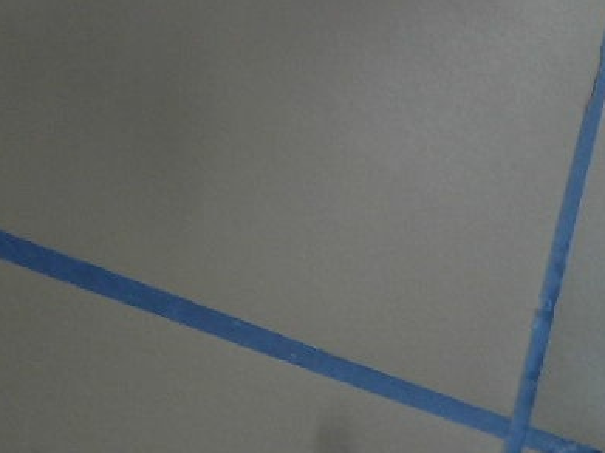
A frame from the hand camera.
Checking: how far is the point at 577,362 from my camera right now (inches)?
Answer:
13.8
Report the depth value at the point at 65,251. Measure in inches.
Answer:
11.1
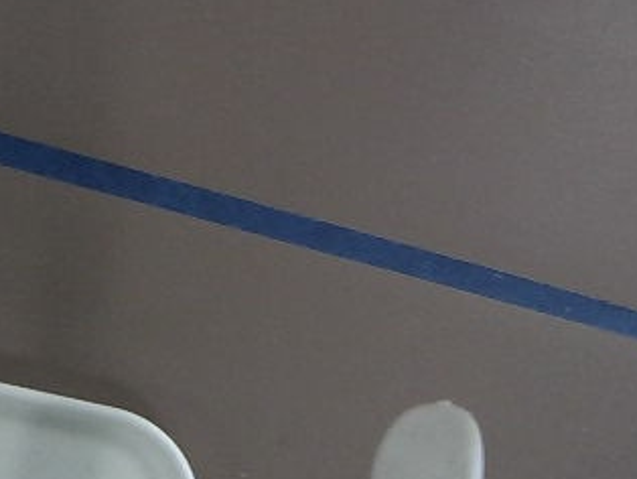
Checking: how far is the point at 431,254 from my camera right now (inches)?
Answer:
12.4
Report the depth value at the point at 408,421. Measure in inches.
Answer:
5.6
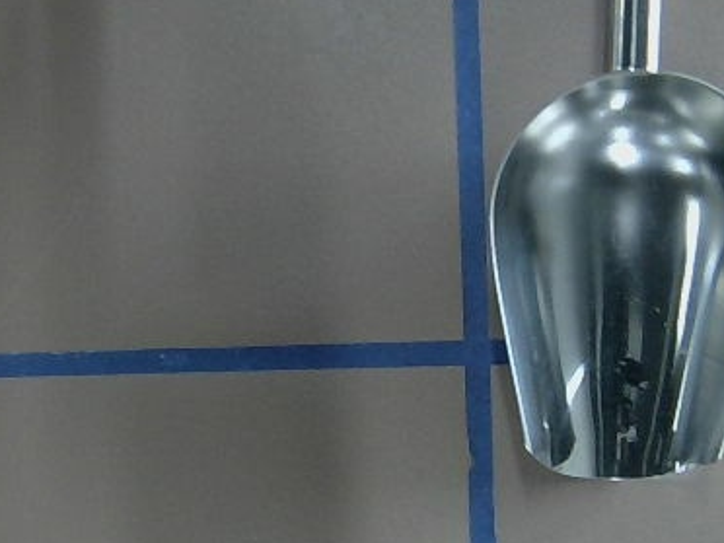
Checking: how far is the point at 10,392 from my camera right now (inches)?
Answer:
14.2
Report the depth value at the point at 645,32. Measure in inches.
Answer:
14.0
